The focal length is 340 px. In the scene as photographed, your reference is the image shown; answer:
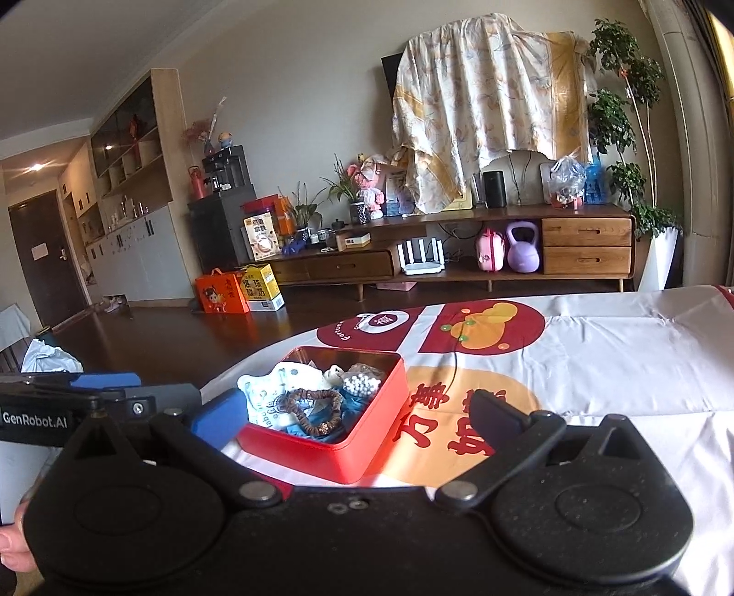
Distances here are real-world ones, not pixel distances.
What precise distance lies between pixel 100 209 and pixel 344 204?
3.342 meters

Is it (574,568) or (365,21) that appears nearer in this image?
(574,568)

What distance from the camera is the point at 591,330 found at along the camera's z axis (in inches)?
19.57

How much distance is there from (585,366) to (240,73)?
9.419 ft

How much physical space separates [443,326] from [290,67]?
228.4 cm

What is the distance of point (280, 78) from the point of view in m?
1.996

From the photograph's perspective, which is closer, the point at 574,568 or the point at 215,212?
the point at 574,568

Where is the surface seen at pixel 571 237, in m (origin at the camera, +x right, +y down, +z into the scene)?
(1.050, -0.373, 1.433)

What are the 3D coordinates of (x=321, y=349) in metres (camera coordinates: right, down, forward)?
(-0.059, 0.057, 0.524)

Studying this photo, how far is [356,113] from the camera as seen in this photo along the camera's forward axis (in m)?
1.921

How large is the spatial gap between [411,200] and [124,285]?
11.542ft

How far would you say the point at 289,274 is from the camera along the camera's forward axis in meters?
2.298

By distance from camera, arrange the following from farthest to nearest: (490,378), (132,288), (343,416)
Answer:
(132,288) → (490,378) → (343,416)

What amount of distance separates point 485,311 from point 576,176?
1.324 metres

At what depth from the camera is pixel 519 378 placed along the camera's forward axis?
0.444 meters

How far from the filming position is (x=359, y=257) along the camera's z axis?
2.009m

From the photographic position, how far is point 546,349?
48.7 cm

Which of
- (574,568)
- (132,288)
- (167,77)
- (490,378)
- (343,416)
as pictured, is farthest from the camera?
(132,288)

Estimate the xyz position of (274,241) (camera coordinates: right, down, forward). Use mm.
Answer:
(-615, -506, 2368)

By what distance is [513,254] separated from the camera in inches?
64.81

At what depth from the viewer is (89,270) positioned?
3868 millimetres

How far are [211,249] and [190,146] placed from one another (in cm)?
99.5
